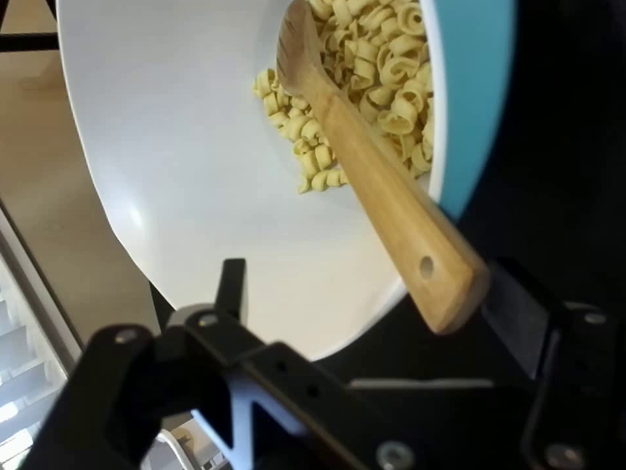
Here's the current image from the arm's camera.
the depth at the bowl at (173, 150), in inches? 14.8 inches.
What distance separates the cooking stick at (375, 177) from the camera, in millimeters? 185 millimeters.
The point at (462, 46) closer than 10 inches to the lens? Yes.
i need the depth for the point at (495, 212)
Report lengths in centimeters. 32.8 centimeters.
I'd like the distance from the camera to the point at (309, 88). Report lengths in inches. 10.8 inches.
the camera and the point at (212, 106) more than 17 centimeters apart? Yes.
